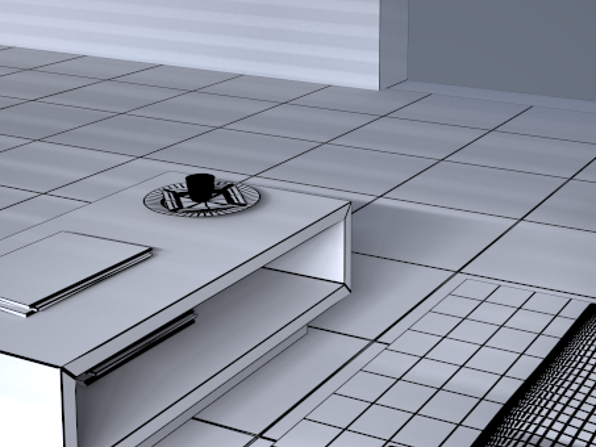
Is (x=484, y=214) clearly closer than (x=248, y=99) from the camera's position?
Yes

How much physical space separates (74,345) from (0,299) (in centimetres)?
28

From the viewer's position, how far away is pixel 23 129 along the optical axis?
5.79 m

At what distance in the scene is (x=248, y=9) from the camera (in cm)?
685

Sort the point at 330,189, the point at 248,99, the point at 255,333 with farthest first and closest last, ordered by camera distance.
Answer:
the point at 248,99
the point at 330,189
the point at 255,333

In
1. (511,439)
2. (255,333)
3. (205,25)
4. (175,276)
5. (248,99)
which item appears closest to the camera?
(511,439)

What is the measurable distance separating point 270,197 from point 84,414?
93cm

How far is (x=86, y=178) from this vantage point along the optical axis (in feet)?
16.4

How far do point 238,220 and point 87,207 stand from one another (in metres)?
0.45

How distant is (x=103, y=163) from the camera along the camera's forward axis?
521 centimetres

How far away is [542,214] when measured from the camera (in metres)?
4.46

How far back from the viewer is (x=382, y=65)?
652 centimetres

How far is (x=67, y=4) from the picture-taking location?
755 centimetres

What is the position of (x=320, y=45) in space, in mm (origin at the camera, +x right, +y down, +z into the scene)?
(124, -1023, 6655)

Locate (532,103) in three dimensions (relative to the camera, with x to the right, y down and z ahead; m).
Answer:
(1.27, -0.65, 6.23)

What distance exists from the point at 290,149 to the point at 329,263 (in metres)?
1.99

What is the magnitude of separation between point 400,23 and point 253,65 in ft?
3.07

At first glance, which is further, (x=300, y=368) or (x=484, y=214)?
(x=484, y=214)

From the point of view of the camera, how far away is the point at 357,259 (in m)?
4.05

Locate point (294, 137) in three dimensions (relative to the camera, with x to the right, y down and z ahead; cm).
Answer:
(-2, -41, 559)

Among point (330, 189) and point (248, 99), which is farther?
point (248, 99)

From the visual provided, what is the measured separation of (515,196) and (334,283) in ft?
4.81

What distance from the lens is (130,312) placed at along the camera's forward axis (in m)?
2.68
